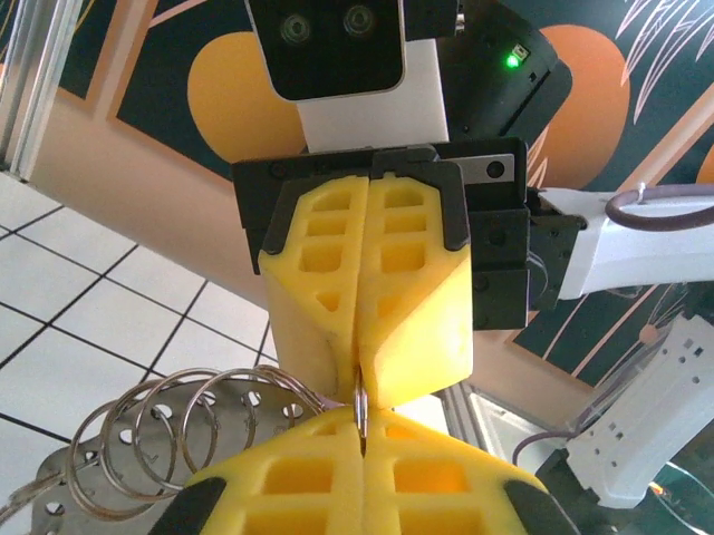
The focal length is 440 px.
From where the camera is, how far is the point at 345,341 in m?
0.09

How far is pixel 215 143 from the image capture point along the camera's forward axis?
0.61 meters

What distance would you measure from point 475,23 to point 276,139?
1.491 feet

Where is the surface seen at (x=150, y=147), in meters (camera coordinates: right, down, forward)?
(-0.286, -0.171, 0.613)

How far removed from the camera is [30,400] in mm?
345

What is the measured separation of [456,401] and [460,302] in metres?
0.67

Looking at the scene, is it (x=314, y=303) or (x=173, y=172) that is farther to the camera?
(x=173, y=172)

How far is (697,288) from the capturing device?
1.203 ft

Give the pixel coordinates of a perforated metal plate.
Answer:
(67, 502)

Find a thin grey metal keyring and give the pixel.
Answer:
(360,401)

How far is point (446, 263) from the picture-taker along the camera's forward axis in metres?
0.10

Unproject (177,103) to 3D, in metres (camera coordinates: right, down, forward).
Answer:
(-0.238, -0.225, 0.589)

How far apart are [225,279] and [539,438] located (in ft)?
1.94

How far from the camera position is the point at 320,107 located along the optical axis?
15.4 cm

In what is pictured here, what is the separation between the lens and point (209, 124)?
0.60m

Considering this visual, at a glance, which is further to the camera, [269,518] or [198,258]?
[198,258]

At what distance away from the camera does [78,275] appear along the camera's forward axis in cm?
47.9

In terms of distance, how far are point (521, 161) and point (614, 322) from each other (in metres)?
0.72
